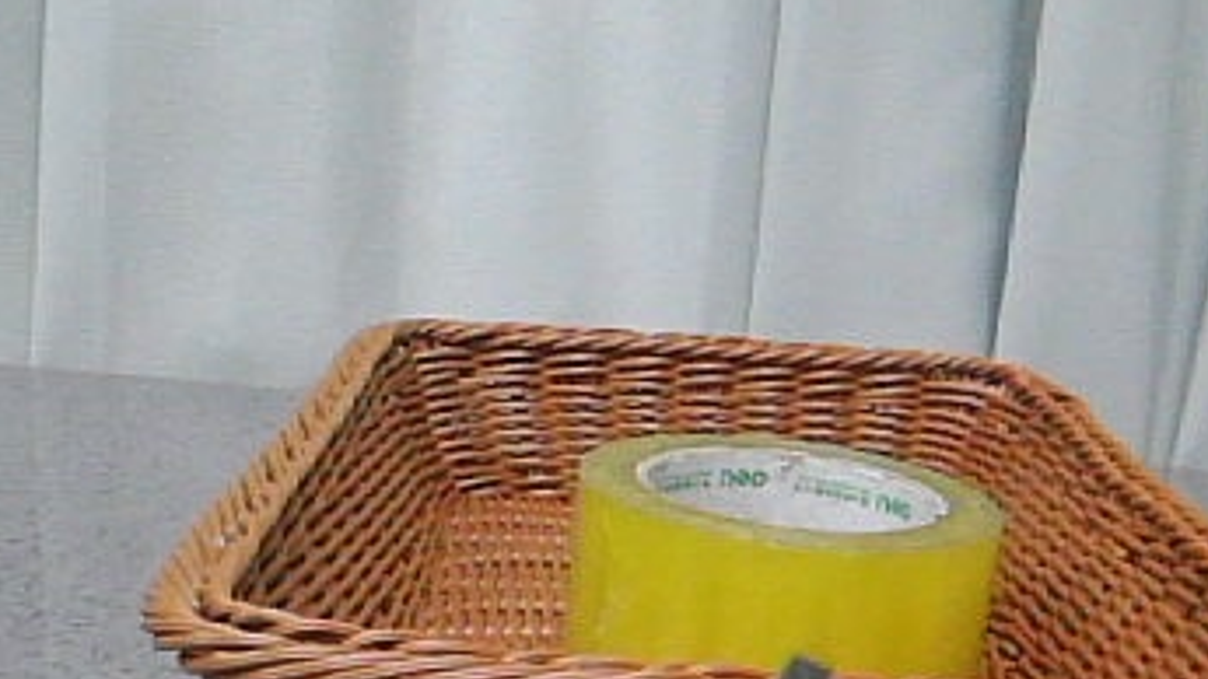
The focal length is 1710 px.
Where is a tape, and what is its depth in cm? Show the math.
Location: (726, 547)
Opposite edges: (574, 538), (993, 567)
Size in the image = sqrt((993 - 574)**2 + (567 - 538)**2) = 420 px
Real size ~ 10.4 cm
Distance = focal length * real size / size in the image = 1710 * 10.4 / 420 = 42.3 cm
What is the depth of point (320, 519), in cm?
42.1
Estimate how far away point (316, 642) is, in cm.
29.6
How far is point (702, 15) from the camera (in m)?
0.74
